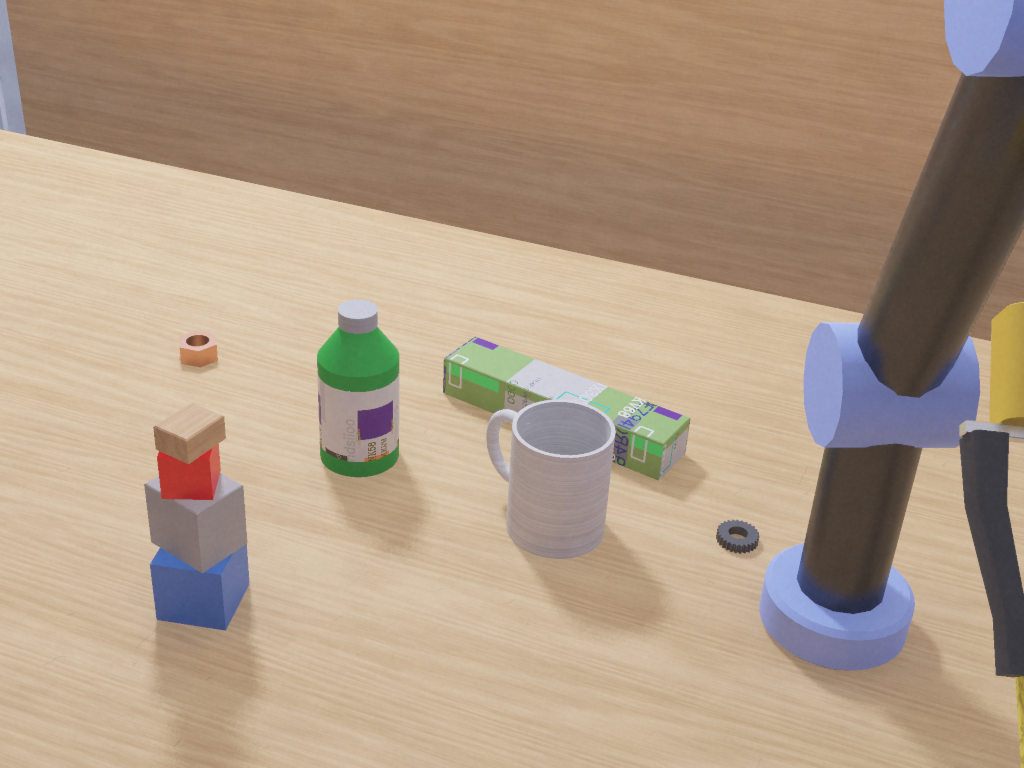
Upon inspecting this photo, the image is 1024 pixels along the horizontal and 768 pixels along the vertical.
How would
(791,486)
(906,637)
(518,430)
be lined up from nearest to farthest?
(906,637)
(518,430)
(791,486)

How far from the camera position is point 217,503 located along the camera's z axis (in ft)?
2.801

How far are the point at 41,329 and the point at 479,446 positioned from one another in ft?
1.424

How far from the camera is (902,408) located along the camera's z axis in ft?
2.592

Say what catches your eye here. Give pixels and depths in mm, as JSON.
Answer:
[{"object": "bottle", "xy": [358, 394], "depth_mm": 1005}, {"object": "mug", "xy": [555, 485], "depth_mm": 939}]

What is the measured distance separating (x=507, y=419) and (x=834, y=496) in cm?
25.7

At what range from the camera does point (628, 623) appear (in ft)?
3.017

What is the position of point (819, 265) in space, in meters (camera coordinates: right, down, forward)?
(0.353, -0.136, 1.521)

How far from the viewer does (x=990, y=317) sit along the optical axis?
4.848 feet

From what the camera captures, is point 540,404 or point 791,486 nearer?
point 540,404

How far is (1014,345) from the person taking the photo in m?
0.596

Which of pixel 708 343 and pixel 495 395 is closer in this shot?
pixel 495 395

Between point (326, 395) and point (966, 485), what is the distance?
0.544m

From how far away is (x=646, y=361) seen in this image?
1.220m

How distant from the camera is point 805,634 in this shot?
2.894 feet

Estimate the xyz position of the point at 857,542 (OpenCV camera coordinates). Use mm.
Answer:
(223, 102, 856)

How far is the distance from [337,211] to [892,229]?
0.614 metres

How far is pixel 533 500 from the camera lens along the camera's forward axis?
0.953m
